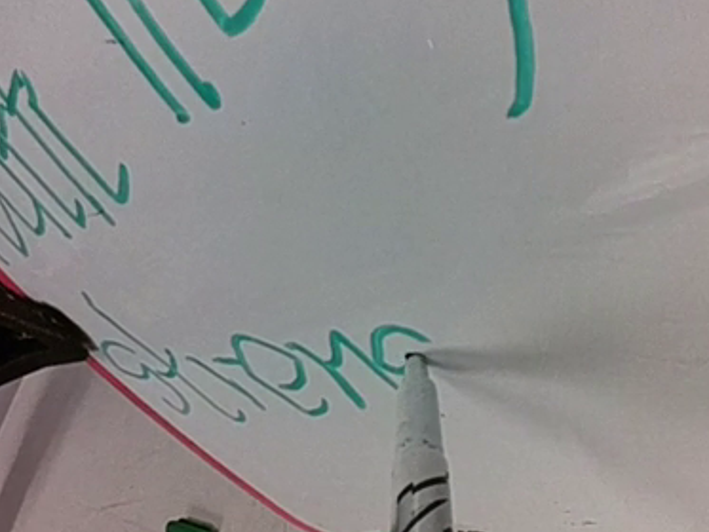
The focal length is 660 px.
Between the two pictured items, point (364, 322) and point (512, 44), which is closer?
point (512, 44)

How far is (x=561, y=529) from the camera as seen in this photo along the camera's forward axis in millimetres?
191

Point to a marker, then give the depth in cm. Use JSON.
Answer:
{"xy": [419, 474], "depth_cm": 10.5}

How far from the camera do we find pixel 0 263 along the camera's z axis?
204 mm

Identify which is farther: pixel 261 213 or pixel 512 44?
pixel 261 213

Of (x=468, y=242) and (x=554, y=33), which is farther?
(x=468, y=242)

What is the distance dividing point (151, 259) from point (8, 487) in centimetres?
62.6

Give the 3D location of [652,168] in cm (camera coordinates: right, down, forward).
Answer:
(4.3, -1.4, 8.6)

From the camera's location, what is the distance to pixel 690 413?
125 mm

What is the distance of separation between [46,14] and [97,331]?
0.410 feet

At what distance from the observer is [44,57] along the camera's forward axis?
119 mm

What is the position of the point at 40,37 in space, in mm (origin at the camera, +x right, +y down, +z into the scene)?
(-63, -44, 115)

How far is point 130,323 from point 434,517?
128 mm

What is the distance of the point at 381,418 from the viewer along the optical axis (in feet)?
0.572

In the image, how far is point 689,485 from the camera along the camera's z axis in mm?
146

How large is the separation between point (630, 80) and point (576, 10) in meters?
0.012

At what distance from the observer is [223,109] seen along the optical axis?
0.111 metres

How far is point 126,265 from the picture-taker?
0.545ft
